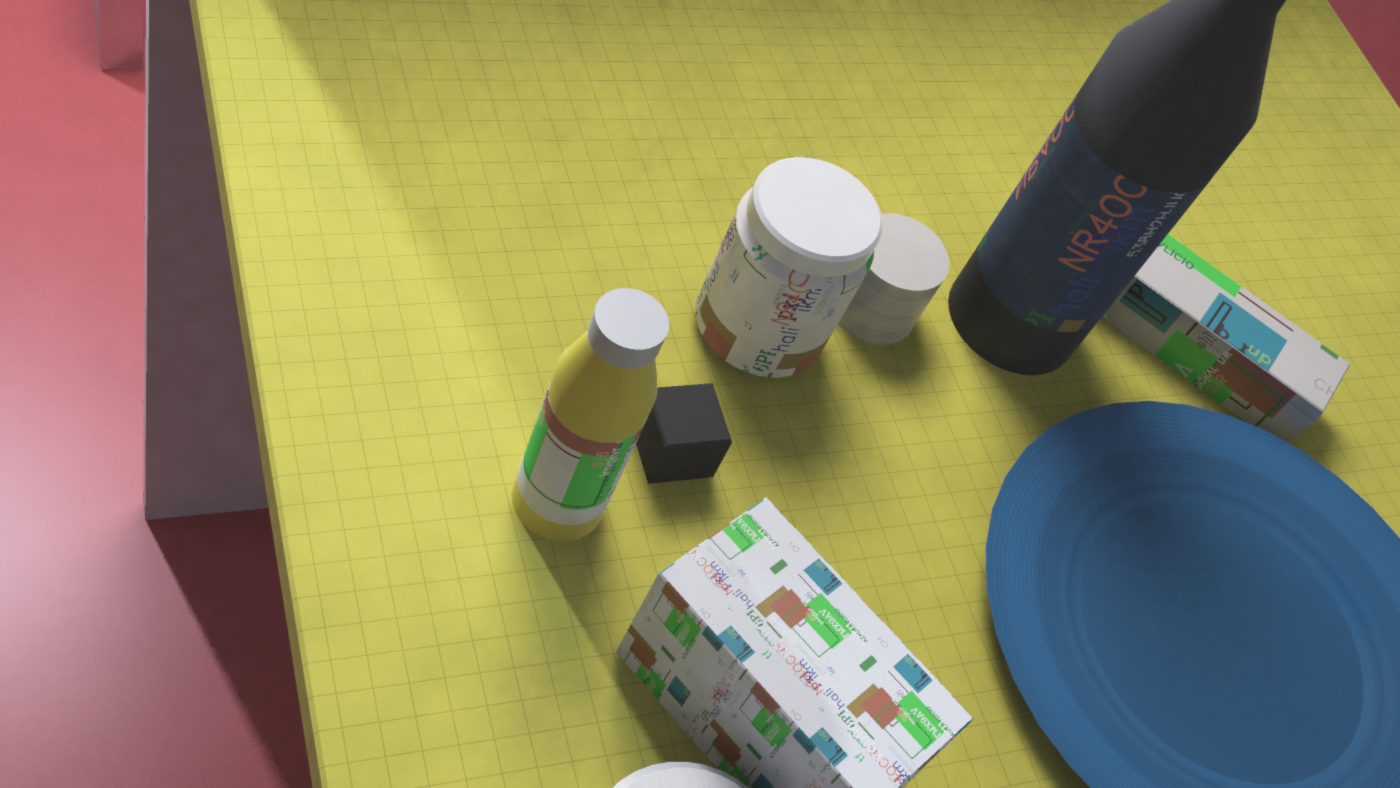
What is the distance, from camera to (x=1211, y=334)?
2.826 ft

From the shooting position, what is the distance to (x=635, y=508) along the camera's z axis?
2.416 feet

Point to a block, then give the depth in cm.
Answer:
(683, 434), 72.6 cm

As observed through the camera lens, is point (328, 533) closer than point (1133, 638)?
Yes

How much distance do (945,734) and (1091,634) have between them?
0.165 metres

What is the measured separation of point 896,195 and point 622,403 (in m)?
0.332

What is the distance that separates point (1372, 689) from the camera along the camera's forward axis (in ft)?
2.599

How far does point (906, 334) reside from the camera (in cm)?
84.3

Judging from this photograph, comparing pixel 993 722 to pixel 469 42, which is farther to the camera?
pixel 469 42

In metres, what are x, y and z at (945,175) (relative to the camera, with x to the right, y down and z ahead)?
(0.145, -0.129, 0.930)

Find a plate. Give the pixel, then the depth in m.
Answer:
[1197,605], 0.793 m

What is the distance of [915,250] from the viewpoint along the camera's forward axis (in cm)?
81.9

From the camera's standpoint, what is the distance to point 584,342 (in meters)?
0.630

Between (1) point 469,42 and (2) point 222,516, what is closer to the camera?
(1) point 469,42

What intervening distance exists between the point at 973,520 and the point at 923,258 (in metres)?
0.138

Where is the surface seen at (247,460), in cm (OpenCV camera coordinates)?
(-43.0, 6.3, 149.8)

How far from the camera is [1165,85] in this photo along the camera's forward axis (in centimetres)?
70.3

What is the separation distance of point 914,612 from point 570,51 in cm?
37.9

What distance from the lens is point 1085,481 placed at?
0.810m
